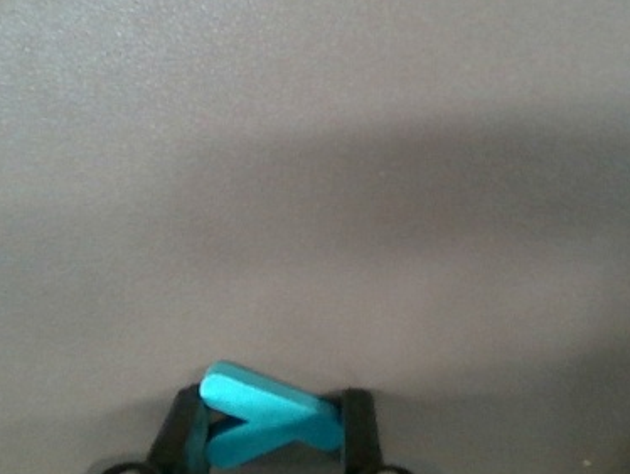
### Give me the depth of the surface at (459,292). Give it in centimetres.
15.2 cm

### Give me the range from the camera to the surface at (320,216). Give it in centimetres.
15.1 cm

### Tell me the distance between the camera and the surface at (592,83). Give it in centimetres.
14.1 cm

### Camera-to-surface at (0,41) range? Give it in centimetres.
14.7 cm

### Say the depth of the surface at (160,248). Give it in centimetres.
15.4 cm

### Let me know the depth of the surface at (531,463). Give it in centimetres.
16.0 cm

### What's the spatial distance between the surface at (160,248) and the surface at (459,292)? Give it in centimetres.
7.1 cm

### How far away from the viewer does the surface at (558,323) sit? Give it in centimetres.
15.2 cm

